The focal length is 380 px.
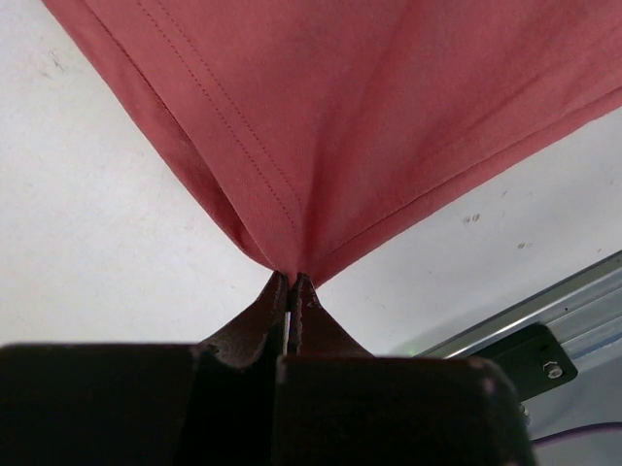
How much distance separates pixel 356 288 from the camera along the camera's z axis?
238mm

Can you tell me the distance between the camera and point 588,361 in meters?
0.28

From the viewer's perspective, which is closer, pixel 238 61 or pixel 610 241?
pixel 238 61

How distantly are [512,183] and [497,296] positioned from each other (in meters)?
0.08

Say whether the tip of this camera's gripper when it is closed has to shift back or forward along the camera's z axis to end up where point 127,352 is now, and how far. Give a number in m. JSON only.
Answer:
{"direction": "back", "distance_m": 0.116}

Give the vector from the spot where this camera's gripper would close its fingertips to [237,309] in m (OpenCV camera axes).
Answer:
(-0.040, 0.029, 0.094)

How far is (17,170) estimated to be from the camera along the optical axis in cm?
18.3

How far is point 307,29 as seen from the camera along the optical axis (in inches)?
5.72

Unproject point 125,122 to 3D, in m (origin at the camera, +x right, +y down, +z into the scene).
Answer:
(-0.084, -0.052, 0.173)

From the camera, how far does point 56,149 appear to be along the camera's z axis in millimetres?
178

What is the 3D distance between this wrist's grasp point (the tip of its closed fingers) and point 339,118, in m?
0.07

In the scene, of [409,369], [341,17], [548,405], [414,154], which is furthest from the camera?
[548,405]

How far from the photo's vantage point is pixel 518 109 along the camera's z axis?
168mm

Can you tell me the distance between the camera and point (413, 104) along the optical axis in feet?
0.53

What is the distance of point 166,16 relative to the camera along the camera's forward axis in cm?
14.4

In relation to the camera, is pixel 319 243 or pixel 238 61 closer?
pixel 238 61

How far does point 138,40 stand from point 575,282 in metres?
0.28

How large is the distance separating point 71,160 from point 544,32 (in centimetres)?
21.9

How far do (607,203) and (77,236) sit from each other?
29.5 centimetres

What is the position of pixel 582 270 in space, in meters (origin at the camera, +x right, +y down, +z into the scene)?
(0.174, 0.022, 0.239)

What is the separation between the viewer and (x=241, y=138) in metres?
0.17

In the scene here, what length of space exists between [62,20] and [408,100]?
0.458 ft

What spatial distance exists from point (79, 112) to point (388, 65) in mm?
137

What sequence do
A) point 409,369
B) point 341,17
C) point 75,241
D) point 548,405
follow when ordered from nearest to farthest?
point 409,369
point 341,17
point 75,241
point 548,405

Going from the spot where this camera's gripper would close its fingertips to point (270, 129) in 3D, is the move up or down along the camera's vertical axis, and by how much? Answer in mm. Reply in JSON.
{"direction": "up", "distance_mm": 63}

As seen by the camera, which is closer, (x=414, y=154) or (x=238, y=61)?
(x=238, y=61)

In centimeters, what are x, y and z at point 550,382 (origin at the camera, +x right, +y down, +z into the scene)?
(18.5, 11.4, 28.9)
